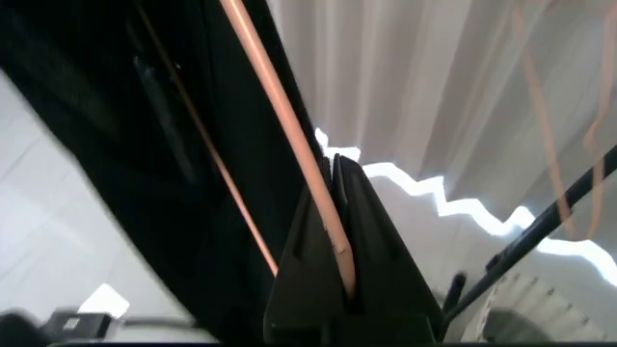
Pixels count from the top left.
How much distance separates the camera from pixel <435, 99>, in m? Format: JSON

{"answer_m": 1.102}

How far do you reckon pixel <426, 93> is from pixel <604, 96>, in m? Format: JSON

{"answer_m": 0.474}

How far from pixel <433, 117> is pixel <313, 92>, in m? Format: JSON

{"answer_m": 0.527}

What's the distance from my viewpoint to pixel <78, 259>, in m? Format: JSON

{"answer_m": 1.276}

